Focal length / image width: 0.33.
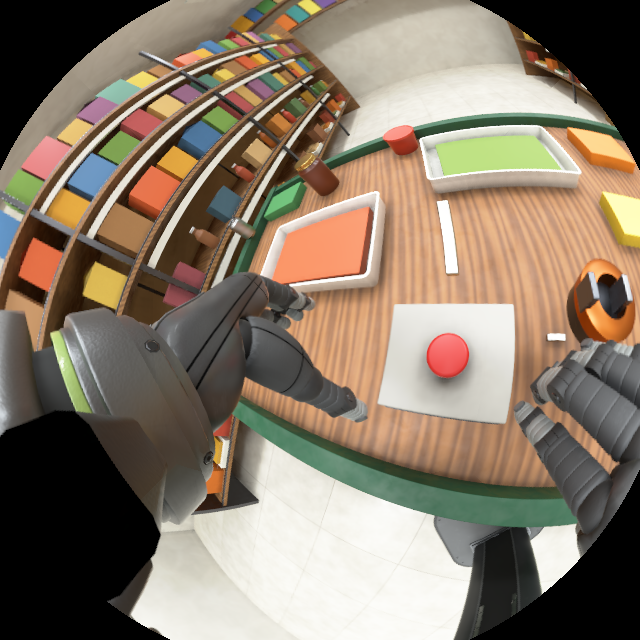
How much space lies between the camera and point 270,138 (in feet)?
4.67

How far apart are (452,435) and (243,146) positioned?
124.59 inches

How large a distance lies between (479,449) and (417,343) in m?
0.25

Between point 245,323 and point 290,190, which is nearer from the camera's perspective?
point 245,323

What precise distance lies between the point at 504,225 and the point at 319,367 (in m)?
0.53

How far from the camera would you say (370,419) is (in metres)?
0.37

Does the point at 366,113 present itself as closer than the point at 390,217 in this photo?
No

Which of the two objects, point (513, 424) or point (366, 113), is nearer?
point (513, 424)

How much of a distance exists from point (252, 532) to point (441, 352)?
2.40 m

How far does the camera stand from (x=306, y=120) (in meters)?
1.74

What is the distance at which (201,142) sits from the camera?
0.98 metres

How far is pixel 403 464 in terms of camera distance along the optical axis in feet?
0.97

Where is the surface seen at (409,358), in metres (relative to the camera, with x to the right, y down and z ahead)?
(0.081, 0.035, 0.178)

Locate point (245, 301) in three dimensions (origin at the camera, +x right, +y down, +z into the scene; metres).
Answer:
(-0.031, -0.008, 0.086)

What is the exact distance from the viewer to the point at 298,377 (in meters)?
0.09

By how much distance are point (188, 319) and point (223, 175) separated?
2629mm

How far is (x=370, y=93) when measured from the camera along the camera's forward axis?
289.6cm

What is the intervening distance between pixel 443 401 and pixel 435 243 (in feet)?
1.21

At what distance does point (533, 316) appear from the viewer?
230mm

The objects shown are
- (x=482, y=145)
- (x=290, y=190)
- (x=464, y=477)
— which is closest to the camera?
(x=464, y=477)

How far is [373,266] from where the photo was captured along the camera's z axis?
435 millimetres

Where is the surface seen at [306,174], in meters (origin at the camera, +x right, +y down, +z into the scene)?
(-0.047, -0.504, 0.618)

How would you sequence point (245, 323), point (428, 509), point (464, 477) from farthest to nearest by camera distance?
point (464, 477) → point (428, 509) → point (245, 323)
